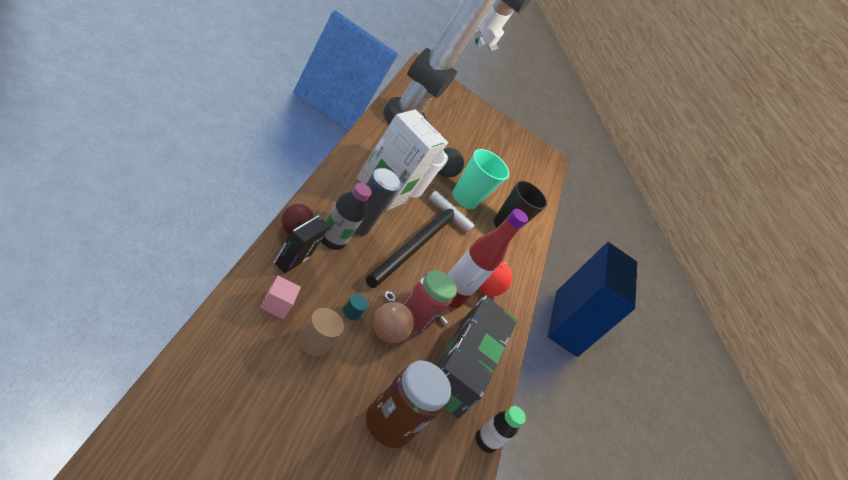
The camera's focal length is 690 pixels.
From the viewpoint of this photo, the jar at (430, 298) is 1.13 m away.
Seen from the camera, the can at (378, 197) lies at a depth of 1.20 m.
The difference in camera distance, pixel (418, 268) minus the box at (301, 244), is 0.22 m.
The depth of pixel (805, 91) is 3.22 m.
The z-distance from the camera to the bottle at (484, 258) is 1.19 m.
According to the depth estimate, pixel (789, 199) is 3.19 m from the camera.
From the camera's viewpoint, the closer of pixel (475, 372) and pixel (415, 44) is pixel (475, 372).
